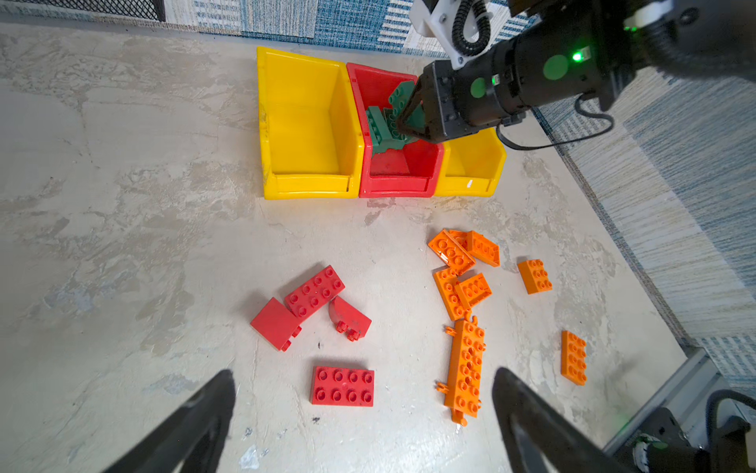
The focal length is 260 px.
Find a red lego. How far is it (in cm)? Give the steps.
Position in the image: (342, 386)
Opposite edges: (312, 385), (373, 388)
Span in pixels = sqrt((373 - 312)^2 + (388 - 385)^2) = 61 px
Real span ≈ 6.4 cm
Depth = focal length * real span / span in pixels = 260 * 6.4 / 61 = 27.3 cm
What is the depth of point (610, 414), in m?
0.385
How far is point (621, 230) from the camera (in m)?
0.595
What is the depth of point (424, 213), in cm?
42.0
